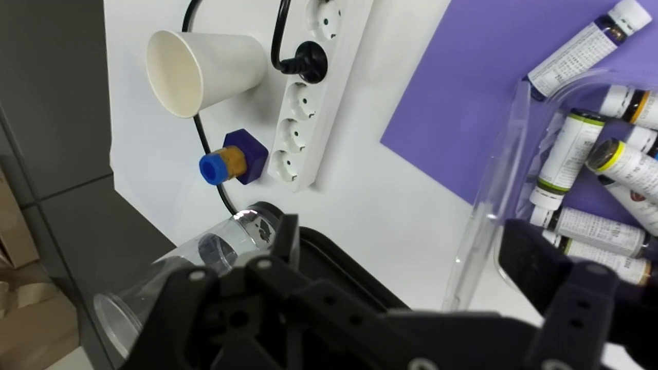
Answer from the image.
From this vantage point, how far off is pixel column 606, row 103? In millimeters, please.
269 mm

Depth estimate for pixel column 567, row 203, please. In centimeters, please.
32.3 cm

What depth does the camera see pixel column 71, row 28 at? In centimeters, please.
112.1 cm

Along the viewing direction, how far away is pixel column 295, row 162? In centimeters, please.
44.5 cm

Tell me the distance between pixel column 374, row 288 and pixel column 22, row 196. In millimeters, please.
1484 mm

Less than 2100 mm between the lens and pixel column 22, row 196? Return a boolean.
true

